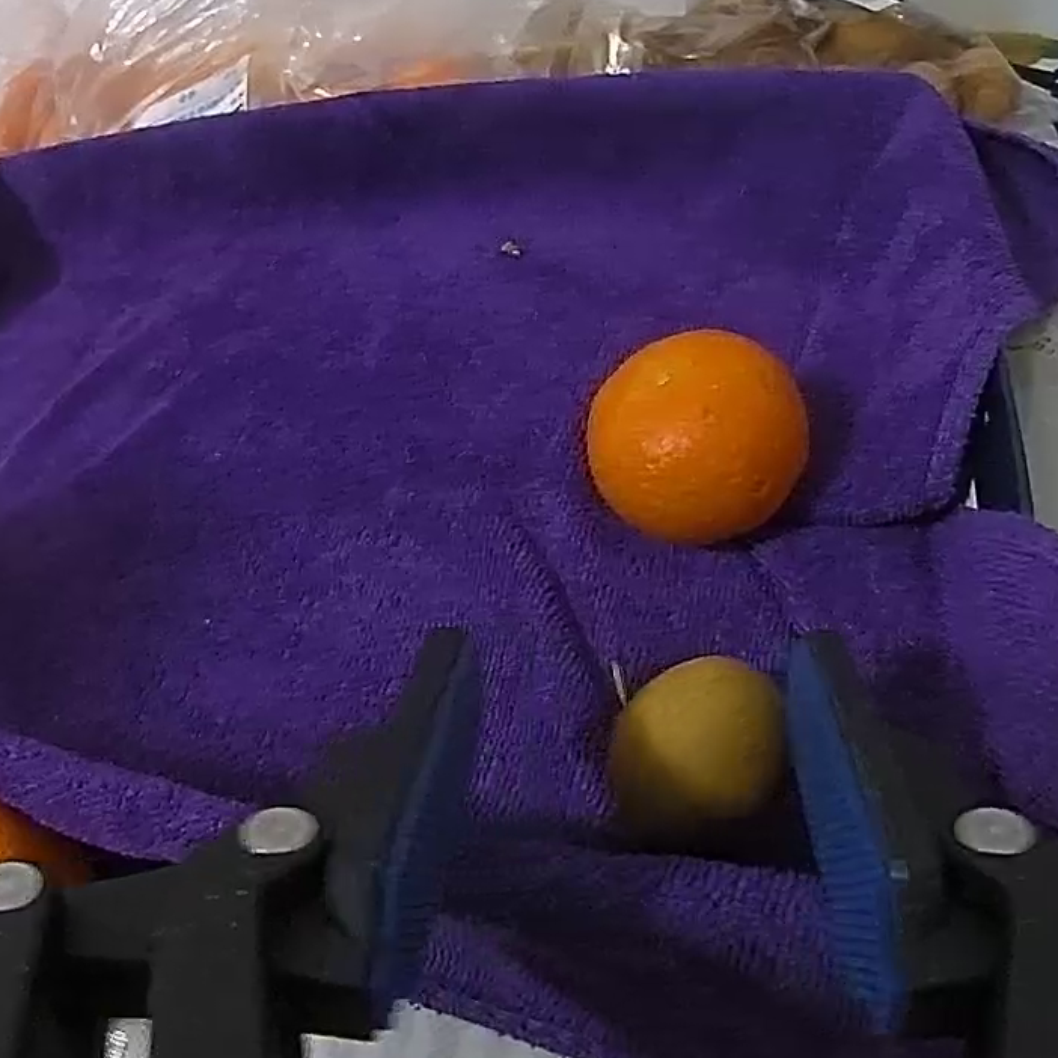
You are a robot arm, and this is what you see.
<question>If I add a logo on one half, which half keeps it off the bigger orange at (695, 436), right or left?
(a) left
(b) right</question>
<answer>a</answer>
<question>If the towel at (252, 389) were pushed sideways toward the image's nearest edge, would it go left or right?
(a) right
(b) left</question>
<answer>b</answer>
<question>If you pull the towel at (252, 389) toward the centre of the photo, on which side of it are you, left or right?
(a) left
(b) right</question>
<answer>b</answer>
